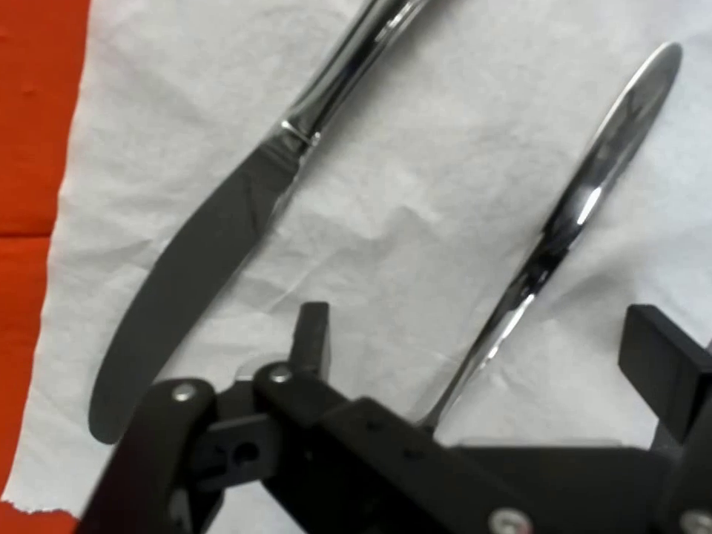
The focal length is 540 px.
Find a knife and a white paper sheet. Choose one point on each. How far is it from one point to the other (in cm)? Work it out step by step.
Knife: pixel (206, 253), depth ≈ 16.7 cm
White paper sheet: pixel (437, 173), depth ≈ 15.6 cm
Gap across the image ≈ 7.3 cm
Depth gap = 16.7 − 15.6 = 1.1 cm
Distance = √(gap across the image² + depth gap²) = √(7.3² + 1.1²) = 7.4 cm
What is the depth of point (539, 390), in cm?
17.7
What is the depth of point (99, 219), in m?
0.17
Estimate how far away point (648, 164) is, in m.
0.15
